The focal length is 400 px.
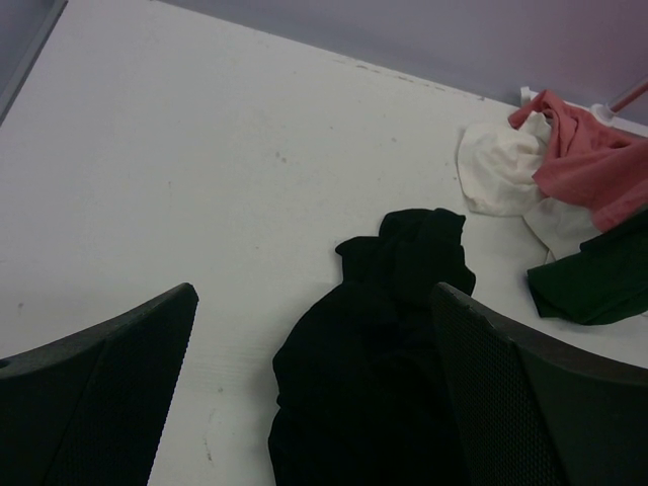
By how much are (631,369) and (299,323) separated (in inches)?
12.33

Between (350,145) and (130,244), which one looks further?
(350,145)

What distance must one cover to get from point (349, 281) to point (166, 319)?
0.295 m

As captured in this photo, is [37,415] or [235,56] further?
[235,56]

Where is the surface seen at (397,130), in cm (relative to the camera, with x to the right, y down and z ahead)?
(10.3, -17.9, 60.8)

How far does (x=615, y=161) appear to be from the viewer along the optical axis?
0.458 metres

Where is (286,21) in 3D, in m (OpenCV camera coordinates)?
(-0.073, -0.366, 0.639)

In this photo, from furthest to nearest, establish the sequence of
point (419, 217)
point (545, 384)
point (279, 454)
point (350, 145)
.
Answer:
point (350, 145)
point (419, 217)
point (279, 454)
point (545, 384)

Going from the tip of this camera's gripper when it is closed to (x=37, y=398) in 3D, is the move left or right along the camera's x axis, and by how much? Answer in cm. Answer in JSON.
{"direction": "left", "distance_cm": 4.7}

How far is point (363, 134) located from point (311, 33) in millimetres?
219

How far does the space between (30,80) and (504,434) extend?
58.6cm

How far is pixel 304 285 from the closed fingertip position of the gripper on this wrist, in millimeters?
298

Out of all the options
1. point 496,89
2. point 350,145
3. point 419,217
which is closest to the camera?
point 419,217

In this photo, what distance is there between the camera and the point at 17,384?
70 mm

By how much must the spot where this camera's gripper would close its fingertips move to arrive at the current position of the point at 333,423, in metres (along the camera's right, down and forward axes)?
(0.011, 0.116, 0.164)

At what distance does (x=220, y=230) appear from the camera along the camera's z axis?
0.443 meters

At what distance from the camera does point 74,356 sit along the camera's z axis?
0.280ft

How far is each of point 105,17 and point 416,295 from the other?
0.551 metres

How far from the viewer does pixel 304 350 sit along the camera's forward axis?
33.9cm

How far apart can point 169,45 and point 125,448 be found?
58.0cm

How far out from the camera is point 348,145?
0.562 metres

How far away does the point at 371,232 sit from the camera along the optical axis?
505 mm

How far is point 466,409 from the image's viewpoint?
11.1 centimetres

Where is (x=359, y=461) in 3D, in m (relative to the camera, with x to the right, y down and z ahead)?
(0.023, 0.167, 0.304)

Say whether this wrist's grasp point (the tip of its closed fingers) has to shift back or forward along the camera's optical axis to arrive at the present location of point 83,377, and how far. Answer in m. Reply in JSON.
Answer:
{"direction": "back", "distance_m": 0.061}

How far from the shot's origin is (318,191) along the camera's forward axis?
509mm

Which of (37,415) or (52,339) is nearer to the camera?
(37,415)
